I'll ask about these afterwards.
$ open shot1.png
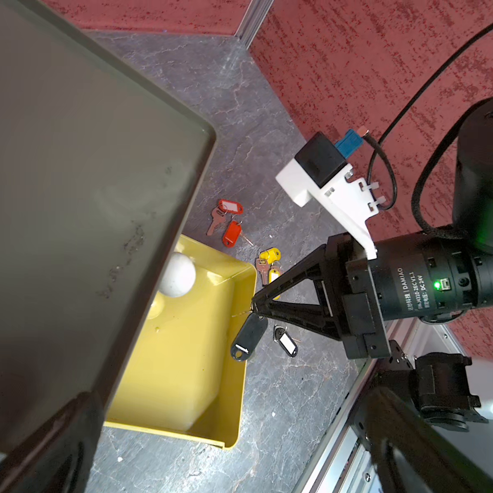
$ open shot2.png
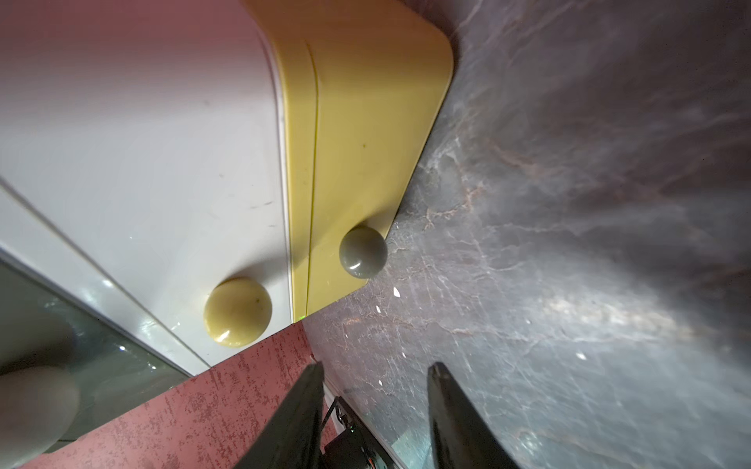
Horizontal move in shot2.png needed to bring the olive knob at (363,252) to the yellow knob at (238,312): left.
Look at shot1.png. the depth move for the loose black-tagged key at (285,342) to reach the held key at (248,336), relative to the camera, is closer
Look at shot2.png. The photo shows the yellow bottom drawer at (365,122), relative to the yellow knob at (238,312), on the right.
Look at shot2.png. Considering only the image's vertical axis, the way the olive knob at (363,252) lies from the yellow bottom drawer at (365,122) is down.
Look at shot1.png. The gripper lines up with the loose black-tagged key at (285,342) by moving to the right.
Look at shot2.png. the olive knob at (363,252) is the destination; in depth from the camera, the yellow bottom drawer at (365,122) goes farther
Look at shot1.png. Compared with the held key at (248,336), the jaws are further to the left in the image.
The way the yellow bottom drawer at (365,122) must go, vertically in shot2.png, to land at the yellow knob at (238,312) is down.
